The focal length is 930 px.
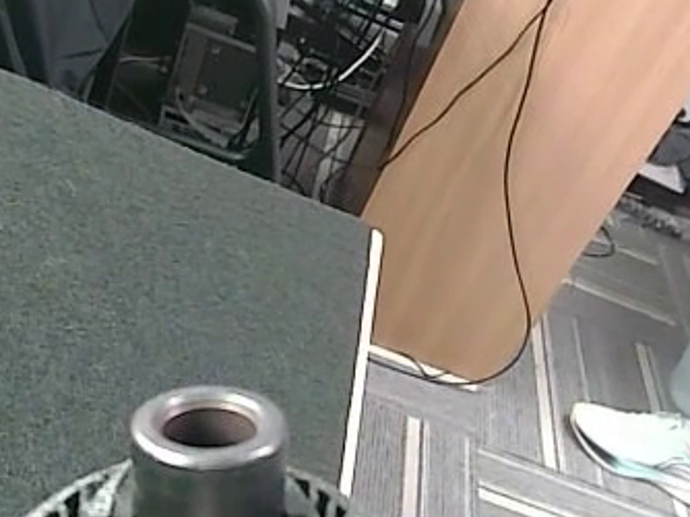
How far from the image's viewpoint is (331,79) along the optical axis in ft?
4.791

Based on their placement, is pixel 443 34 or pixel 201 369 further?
pixel 443 34

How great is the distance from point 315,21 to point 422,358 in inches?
20.83

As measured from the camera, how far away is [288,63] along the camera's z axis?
1.467 m

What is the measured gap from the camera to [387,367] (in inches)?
53.86

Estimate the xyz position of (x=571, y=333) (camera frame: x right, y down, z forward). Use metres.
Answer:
(0.391, 0.132, 1.644)

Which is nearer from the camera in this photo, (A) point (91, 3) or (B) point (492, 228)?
(A) point (91, 3)

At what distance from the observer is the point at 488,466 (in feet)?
4.224

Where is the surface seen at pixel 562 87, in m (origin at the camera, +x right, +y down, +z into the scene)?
(0.241, -0.188, 1.084)

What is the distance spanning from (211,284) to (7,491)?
0.118 meters

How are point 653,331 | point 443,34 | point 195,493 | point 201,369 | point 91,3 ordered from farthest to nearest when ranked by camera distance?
point 653,331 → point 443,34 → point 91,3 → point 201,369 → point 195,493

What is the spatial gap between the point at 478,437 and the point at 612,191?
0.399 metres

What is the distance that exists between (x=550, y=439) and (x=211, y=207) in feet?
3.649

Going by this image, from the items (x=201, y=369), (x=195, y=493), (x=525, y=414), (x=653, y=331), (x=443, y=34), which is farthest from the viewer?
(x=653, y=331)

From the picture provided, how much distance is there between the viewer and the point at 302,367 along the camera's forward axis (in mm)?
321

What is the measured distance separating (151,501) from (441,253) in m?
1.140

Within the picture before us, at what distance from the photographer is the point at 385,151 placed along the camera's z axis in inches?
46.90

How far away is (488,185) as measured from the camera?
1.170m

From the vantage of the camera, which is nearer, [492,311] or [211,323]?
[211,323]

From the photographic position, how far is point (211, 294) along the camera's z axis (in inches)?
13.00

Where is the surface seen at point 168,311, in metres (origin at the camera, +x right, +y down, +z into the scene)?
(-0.060, 0.018, 0.315)

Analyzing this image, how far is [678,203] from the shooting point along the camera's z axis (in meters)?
2.337

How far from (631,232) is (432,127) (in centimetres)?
108.2
